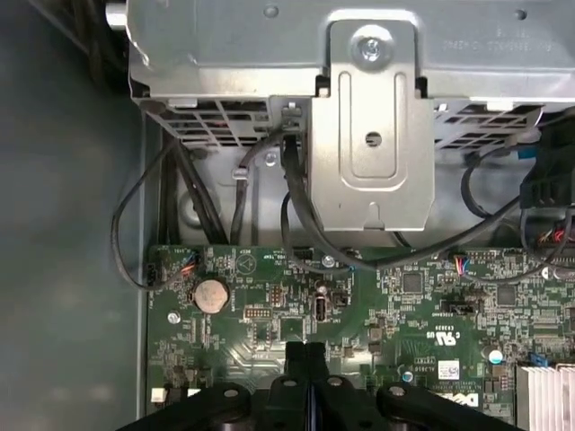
the surface at 395,69 camera distance = 14.0 centimeters
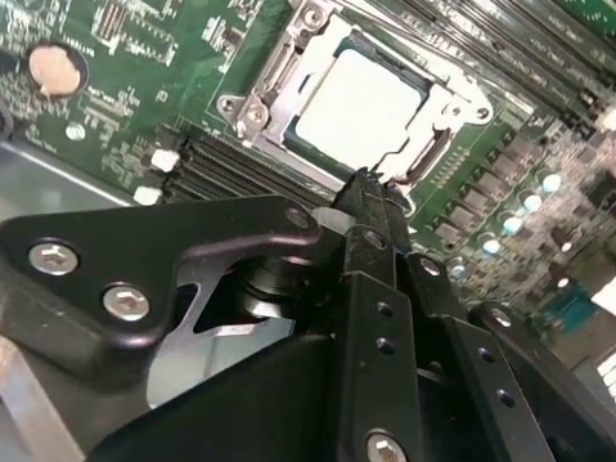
the surface at 202,443 camera distance = 6.1 centimeters
